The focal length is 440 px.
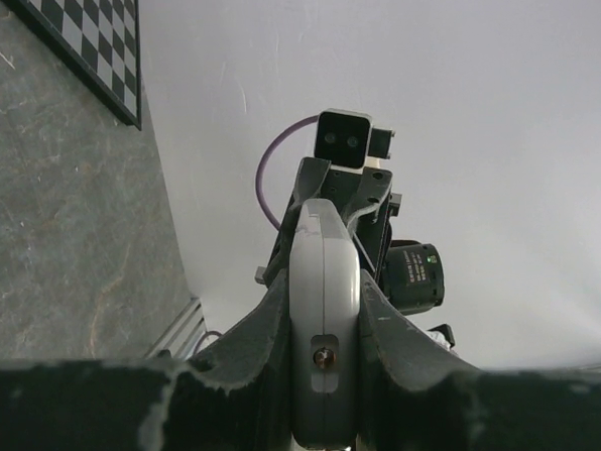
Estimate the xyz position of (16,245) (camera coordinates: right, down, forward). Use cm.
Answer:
(-25.8, 1.8, 41.4)

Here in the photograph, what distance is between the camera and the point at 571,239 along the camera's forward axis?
0.83 meters

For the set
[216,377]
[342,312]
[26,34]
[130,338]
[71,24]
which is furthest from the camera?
[130,338]

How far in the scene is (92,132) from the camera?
1.897ft

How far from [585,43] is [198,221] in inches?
31.57

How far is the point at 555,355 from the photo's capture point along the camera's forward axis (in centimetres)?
87.4

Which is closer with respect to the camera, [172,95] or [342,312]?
[342,312]

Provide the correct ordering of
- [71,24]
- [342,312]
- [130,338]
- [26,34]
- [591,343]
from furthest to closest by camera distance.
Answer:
1. [591,343]
2. [130,338]
3. [71,24]
4. [26,34]
5. [342,312]

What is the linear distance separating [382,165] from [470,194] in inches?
7.16

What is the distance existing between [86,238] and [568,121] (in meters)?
0.83

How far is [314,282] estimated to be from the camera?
9.9 centimetres

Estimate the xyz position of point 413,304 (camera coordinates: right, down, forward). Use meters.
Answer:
(0.096, 0.066, 0.362)

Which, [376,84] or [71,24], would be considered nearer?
[71,24]

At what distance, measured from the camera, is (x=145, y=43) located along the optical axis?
0.81 meters

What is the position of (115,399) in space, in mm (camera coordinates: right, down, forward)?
(-14, 13, 34)

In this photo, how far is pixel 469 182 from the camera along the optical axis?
2.701 feet

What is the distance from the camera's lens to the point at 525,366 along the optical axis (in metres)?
0.88

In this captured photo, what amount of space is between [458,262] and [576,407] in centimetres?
87.7

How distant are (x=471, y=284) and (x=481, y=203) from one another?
16.5 cm

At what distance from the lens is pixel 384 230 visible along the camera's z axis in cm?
29.9

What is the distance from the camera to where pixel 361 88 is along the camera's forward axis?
806 millimetres

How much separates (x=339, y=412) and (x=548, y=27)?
90.2cm

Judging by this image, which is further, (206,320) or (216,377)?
(206,320)
